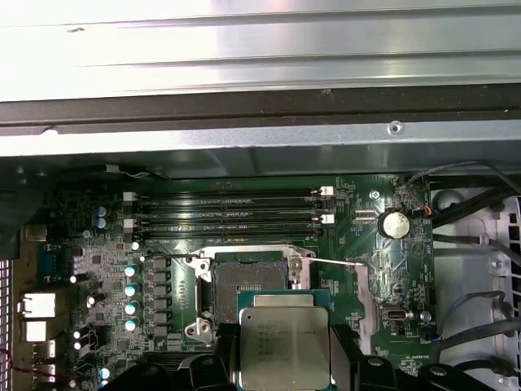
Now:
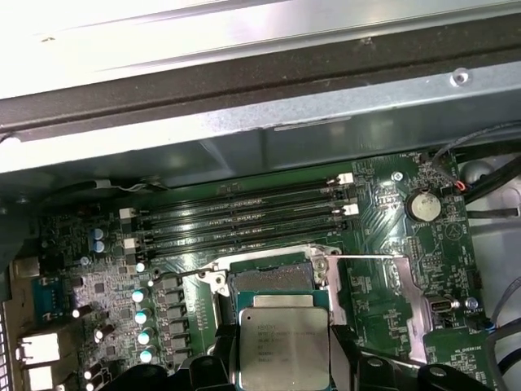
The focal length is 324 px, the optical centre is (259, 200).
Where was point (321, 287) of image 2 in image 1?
[293, 285]
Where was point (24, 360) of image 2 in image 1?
[24, 313]
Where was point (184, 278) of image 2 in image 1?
[172, 260]
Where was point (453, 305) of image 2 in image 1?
[407, 315]
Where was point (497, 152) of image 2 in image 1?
[468, 185]
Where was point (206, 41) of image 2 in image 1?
[220, 50]
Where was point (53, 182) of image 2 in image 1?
[70, 162]
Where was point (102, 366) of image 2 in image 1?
[90, 328]
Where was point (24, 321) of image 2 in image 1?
[27, 279]
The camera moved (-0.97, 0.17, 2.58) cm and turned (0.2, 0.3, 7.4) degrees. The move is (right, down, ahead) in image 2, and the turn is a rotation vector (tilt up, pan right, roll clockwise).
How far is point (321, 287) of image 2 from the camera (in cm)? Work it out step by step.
Same point in image 1: (293, 285)
Lens distortion: small
Corrected for the turn = (293, 285) rotated by (-0.2, -0.3, -7.4) degrees = (302, 281)
Disparity in x = 302 − 321 = -19 px
Pixels from centre = 302 − 259 = 43 px
Depth = (focal length × move right − pixels from centre × move ahead) / disparity = (324 × (-0.97) − 43 × 2.58) / (-19) = (-314.28 − 110.94) / (-19) = -425.22 / (-19) = 22.4 cm
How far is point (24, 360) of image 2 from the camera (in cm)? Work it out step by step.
Same point in image 1: (24, 313)
Lens distortion: small
Corrected for the turn = (24, 313) rotated by (-0.2, -0.3, -7.4) degrees = (38, 344)
Disparity in y = 344 − 360 = -16 px
Pixels from centre = 344 − 200 = 144 px
Depth = (focal length × move down − pixels from centre × move ahead) / disparity = (324 × 0.17 − 144 × 2.58) / (-16) = (55.08 − 371.52) / (-16) = -316.44 / (-16) = 19.8 cm
